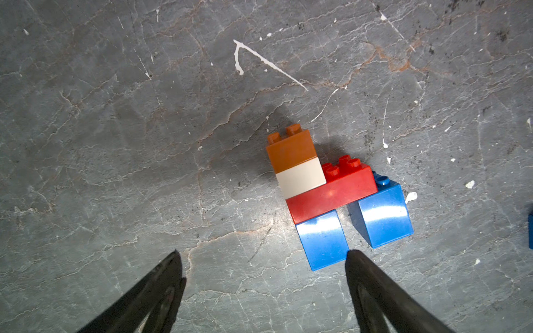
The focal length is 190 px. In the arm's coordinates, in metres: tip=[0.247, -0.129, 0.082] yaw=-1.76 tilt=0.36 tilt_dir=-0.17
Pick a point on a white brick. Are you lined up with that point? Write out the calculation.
White brick: at (301, 177)
Where the gripper would land: (267, 211)
Error right in the image ~ 0.024 m
Error up in the image ~ 0.035 m
Image right, in the arm's axes = (cos(yaw), sin(yaw)) = (cos(-1.76), sin(-1.76)) = (-0.188, -0.982)
Image up, in the arm's axes = (-sin(yaw), cos(yaw)) = (0.982, -0.188)
Move = error right * image right + error up * image up = 0.024 * (-0.188, -0.982) + 0.035 * (0.982, -0.188) = (0.030, -0.030) m
Target = tip + move = (0.247, -0.129) + (0.030, -0.030) = (0.277, -0.159) m
Distance to move = sqrt(0.030**2 + (-0.030)**2) = 0.042 m
Lined up (within 0.02 m)? 0.042 >= 0.02, so no
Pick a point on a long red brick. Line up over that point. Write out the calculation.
Long red brick: at (332, 193)
Where the gripper would land: (267, 211)
Error right in the image ~ 0.046 m
Error up in the image ~ 0.024 m
Image right, in the arm's axes = (cos(yaw), sin(yaw)) = (cos(-1.76), sin(-1.76)) = (-0.188, -0.982)
Image up, in the arm's axes = (-sin(yaw), cos(yaw)) = (0.982, -0.188)
Move = error right * image right + error up * image up = 0.046 * (-0.188, -0.982) + 0.024 * (0.982, -0.188) = (0.015, -0.050) m
Target = tip + move = (0.247, -0.129) + (0.015, -0.050) = (0.262, -0.179) m
Distance to move = sqrt(0.015**2 + (-0.050)**2) = 0.052 m
Lined up already (within 0.02 m)? 0.052 >= 0.02, so no
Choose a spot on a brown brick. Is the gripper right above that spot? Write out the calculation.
Brown brick: at (290, 147)
Where the gripper would land: (267, 211)
Error right in the image ~ 0.016 m
Error up in the image ~ 0.055 m
Image right, in the arm's axes = (cos(yaw), sin(yaw)) = (cos(-1.76), sin(-1.76)) = (-0.188, -0.982)
Image up, in the arm's axes = (-sin(yaw), cos(yaw)) = (0.982, -0.188)
Move = error right * image right + error up * image up = 0.016 * (-0.188, -0.982) + 0.055 * (0.982, -0.188) = (0.051, -0.026) m
Target = tip + move = (0.247, -0.129) + (0.051, -0.026) = (0.298, -0.155) m
Distance to move = sqrt(0.051**2 + (-0.026)**2) = 0.057 m
Lined up (within 0.02 m)? 0.057 >= 0.02, so no
